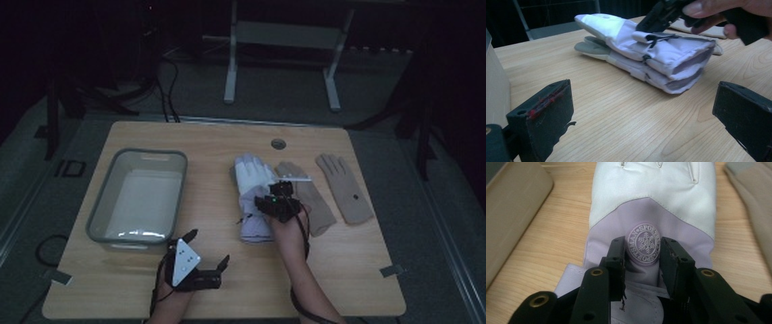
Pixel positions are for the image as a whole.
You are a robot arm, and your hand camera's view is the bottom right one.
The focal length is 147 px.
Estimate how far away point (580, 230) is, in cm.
20.4
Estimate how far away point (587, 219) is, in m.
0.21
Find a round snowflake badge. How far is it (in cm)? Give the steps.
Location: (644, 243)
Endpoints: (643, 223), (643, 264)
Size in pixels = 264 - 223 = 41 px
Physical size ≈ 2.7 cm
Depth = focal length × physical size / size in pixels = 147 × 2.7 / 41 = 9.7 cm
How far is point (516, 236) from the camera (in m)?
0.22
